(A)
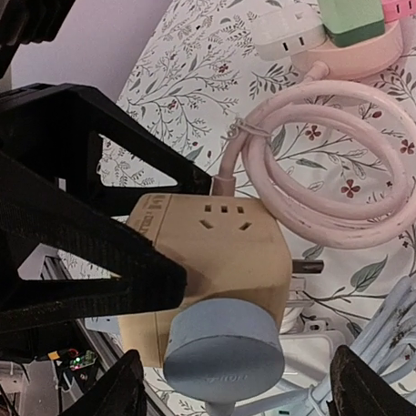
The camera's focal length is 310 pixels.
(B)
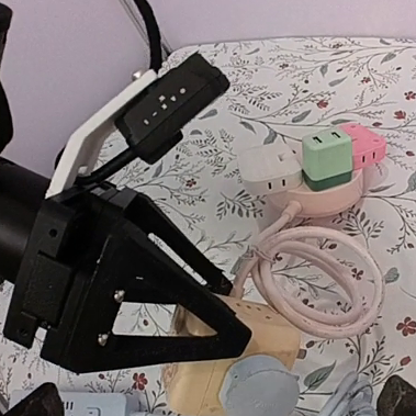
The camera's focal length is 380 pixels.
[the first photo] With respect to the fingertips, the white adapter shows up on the right side of the frame.
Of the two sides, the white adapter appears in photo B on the right.
